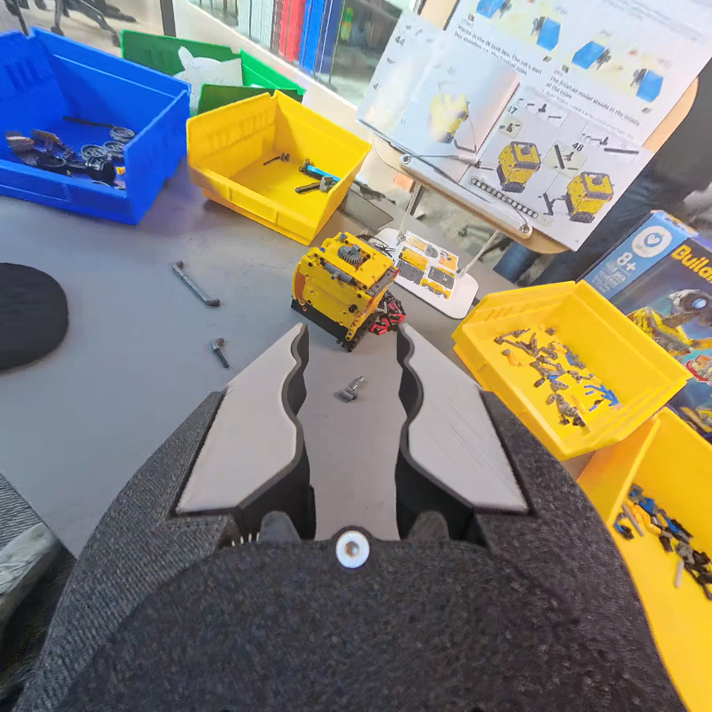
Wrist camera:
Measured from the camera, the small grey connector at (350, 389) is 35 cm away.
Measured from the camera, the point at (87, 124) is 51 cm away.
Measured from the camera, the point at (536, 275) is 180 cm away.
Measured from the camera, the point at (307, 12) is 366 cm away.
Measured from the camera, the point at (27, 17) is 221 cm away.
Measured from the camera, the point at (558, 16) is 35 cm away.
